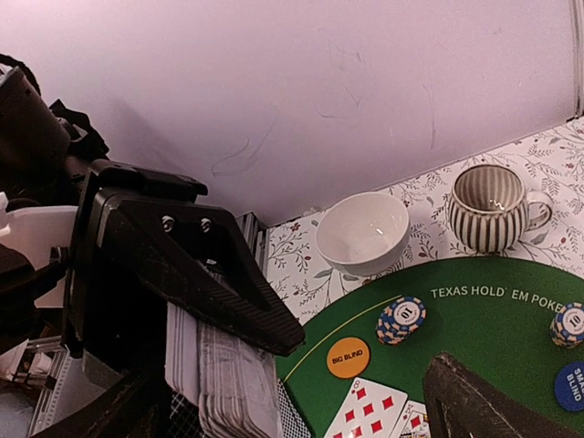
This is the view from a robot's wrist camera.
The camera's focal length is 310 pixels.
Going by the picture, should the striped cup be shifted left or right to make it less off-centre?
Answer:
Left.
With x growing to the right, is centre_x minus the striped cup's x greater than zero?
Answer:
No.
